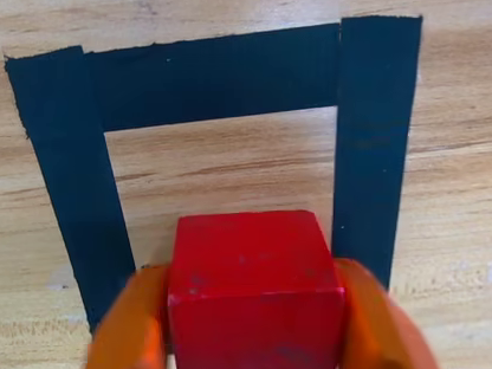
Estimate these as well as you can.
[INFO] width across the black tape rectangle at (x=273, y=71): 2 cm
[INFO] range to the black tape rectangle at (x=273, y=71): 12 cm
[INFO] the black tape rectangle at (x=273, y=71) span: 6 cm
